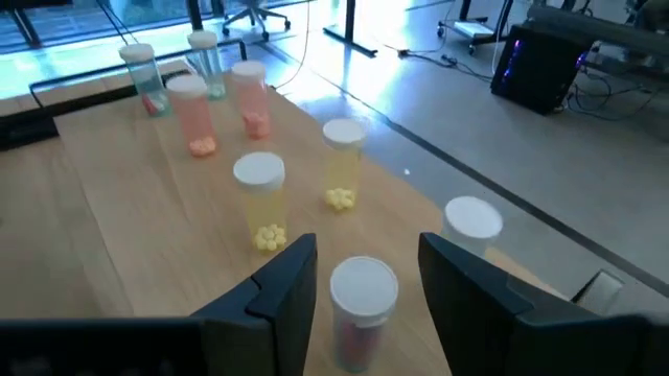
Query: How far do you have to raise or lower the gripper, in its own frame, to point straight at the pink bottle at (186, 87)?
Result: 3.9 cm up
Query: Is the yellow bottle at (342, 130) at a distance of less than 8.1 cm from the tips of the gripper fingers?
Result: No
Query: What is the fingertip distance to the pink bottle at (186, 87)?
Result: Approx. 20.1 cm
